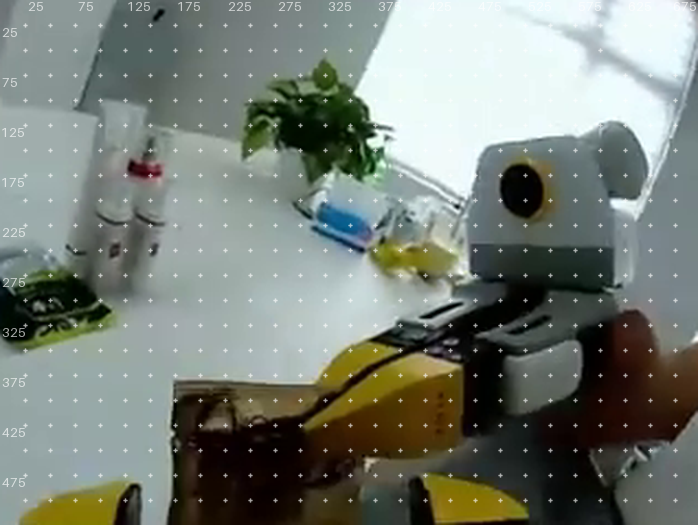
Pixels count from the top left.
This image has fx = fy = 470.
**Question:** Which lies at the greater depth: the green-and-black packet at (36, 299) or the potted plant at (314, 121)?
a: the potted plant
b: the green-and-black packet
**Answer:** a

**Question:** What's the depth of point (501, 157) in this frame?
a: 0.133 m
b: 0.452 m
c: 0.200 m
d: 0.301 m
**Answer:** c

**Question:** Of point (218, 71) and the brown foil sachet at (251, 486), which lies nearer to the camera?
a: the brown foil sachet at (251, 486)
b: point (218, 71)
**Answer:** a

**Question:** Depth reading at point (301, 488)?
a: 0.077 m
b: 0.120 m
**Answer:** b

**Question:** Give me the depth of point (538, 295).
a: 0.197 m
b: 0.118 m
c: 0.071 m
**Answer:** a

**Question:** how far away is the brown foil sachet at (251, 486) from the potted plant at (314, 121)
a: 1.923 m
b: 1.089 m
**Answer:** b

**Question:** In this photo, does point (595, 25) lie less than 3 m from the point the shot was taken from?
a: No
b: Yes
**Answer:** b

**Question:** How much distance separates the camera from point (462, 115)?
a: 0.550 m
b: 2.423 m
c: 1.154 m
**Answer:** b

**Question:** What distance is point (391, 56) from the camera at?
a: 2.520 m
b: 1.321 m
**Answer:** a

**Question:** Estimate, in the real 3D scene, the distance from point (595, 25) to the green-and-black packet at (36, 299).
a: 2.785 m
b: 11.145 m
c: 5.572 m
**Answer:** a

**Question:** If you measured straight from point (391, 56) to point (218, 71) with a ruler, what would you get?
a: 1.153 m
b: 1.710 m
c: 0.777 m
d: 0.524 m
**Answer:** a

